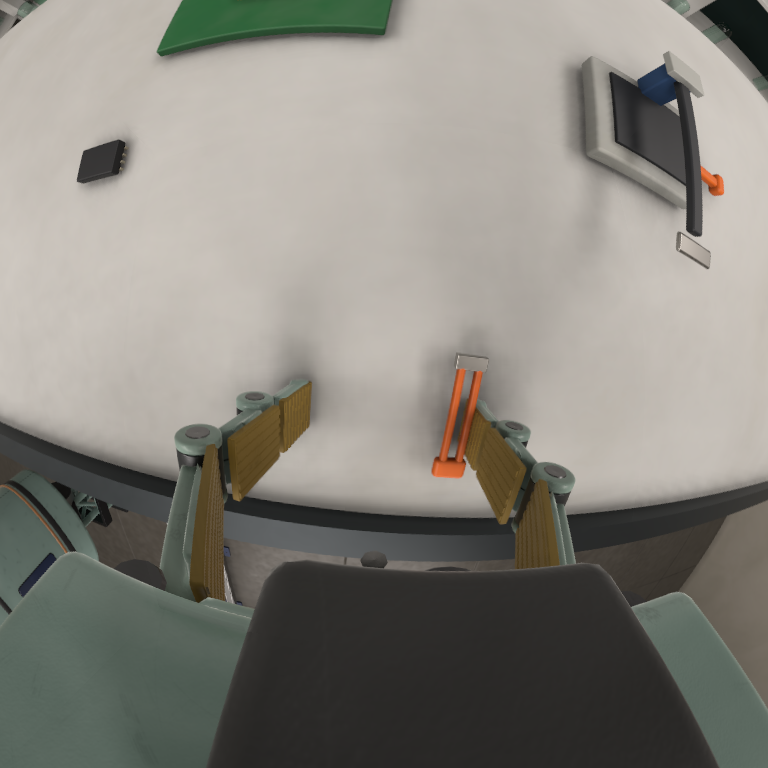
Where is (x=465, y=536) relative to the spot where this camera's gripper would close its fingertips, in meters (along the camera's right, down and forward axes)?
(0.064, 0.093, 0.026)

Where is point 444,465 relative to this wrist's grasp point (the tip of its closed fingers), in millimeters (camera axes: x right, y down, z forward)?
(41, 29, 3)

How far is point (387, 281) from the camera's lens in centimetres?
19.6

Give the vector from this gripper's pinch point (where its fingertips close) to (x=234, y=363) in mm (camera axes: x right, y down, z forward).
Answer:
(-98, -37, 3)

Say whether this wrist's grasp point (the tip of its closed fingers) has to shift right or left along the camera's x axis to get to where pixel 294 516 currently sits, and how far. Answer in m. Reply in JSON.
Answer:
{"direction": "left", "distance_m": 0.064}

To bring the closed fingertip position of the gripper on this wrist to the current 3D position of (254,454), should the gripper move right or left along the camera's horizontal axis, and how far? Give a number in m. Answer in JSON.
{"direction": "left", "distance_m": 0.057}

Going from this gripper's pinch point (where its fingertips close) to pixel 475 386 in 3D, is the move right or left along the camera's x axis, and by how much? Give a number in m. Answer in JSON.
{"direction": "right", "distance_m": 0.057}

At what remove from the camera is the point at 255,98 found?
154 mm

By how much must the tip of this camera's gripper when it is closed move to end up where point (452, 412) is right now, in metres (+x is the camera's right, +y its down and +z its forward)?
(0.044, -0.006, -0.006)

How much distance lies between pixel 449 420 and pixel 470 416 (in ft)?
0.044

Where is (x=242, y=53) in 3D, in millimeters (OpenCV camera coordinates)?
(-103, -240, 139)

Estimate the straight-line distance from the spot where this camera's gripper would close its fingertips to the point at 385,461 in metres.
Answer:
0.043

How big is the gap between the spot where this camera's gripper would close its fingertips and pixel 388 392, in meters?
0.023

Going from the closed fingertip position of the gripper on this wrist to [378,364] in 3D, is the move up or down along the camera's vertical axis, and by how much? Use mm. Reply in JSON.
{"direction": "up", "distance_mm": 36}

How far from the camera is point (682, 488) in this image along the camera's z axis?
26.6 centimetres

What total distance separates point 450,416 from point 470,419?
13 millimetres

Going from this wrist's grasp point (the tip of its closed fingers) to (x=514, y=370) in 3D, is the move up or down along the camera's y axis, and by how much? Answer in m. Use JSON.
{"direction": "up", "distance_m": 0.033}

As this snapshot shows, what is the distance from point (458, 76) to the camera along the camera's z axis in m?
0.154

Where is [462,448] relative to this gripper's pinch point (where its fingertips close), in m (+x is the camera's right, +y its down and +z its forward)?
(0.053, 0.018, 0.002)

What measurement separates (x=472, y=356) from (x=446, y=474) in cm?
7.9
